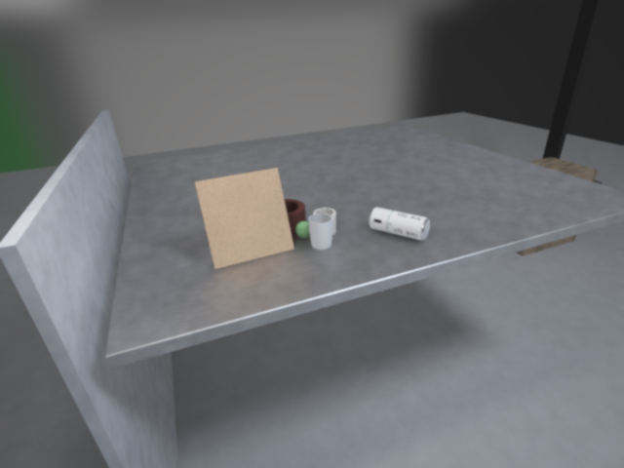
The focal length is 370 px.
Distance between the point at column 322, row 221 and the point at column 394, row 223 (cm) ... 16.7 cm
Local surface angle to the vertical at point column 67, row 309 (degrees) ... 0°
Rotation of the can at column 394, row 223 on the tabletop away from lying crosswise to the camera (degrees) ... 34°
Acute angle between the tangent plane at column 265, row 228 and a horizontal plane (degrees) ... 67°
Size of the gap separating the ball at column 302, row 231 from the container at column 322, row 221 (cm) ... 1.1 cm
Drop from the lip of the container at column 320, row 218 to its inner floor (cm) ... 5.9 cm
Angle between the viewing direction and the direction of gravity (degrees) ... 62°
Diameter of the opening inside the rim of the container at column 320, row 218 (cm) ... 5.0 cm
